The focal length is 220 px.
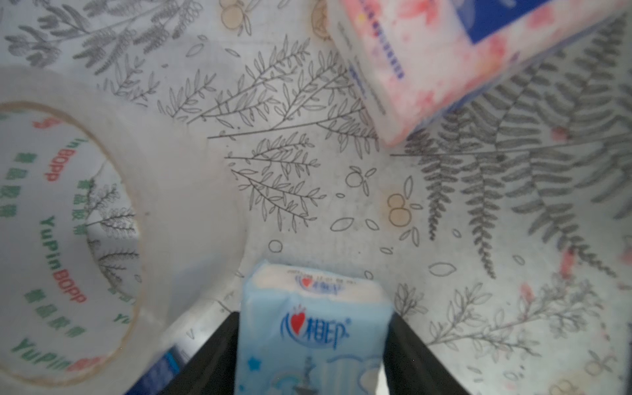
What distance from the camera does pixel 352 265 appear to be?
0.321ft

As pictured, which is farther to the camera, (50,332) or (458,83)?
(50,332)

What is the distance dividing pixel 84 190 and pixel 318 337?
0.428 ft

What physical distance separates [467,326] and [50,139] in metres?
0.179

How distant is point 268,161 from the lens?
0.326 ft

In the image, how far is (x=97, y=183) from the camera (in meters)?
0.111

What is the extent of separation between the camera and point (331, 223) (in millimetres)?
98

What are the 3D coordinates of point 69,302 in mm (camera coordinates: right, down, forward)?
(-105, 43, 95)

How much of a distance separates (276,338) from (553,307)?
0.110 metres

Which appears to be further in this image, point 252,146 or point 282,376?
point 252,146

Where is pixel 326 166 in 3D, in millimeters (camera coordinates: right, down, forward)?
(6, -13, 96)

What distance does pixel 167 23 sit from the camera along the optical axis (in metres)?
0.101

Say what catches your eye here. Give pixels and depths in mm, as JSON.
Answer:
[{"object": "pink packet", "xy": [444, 61], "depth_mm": 61}, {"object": "light blue packet", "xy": [314, 328], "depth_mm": 69}]

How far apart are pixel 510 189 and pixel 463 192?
17 mm

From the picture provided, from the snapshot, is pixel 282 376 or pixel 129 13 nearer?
pixel 282 376

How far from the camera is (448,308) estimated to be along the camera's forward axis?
0.094m

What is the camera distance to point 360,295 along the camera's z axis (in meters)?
0.078

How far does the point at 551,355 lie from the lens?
3.54 inches
